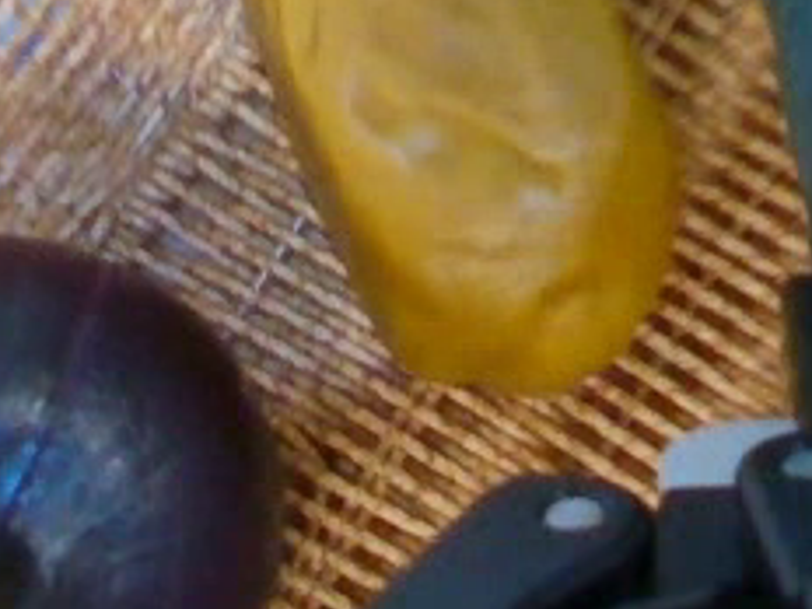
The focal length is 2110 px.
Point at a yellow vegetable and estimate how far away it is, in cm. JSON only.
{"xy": [470, 106], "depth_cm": 28.8}
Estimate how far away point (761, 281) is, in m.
0.326
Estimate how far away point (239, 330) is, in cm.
34.1
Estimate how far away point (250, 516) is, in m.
0.291
